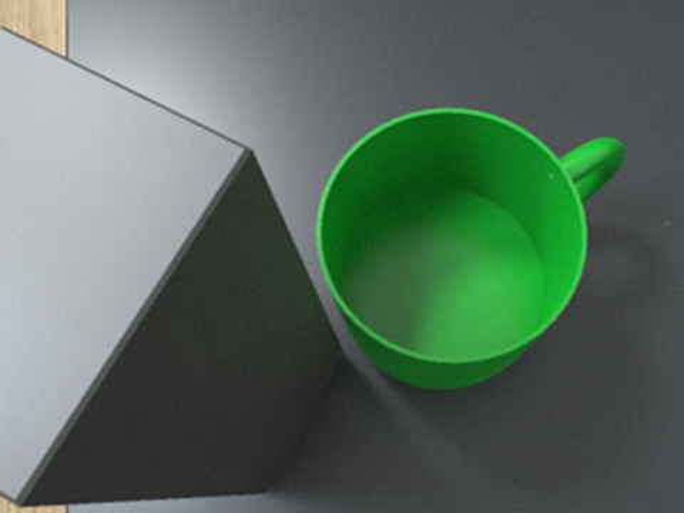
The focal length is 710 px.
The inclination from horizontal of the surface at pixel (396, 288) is 0°.
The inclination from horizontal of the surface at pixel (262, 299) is 90°.
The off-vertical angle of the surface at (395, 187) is 2°.
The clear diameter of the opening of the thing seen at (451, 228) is 3 inches.
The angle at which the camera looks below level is 71°.
